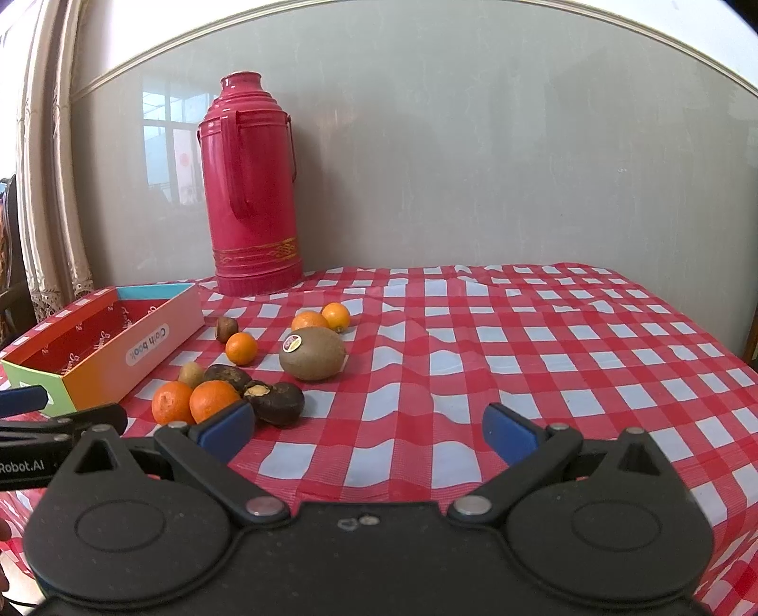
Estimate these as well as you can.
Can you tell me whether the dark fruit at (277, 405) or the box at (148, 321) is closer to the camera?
the dark fruit
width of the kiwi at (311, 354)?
0.055 m
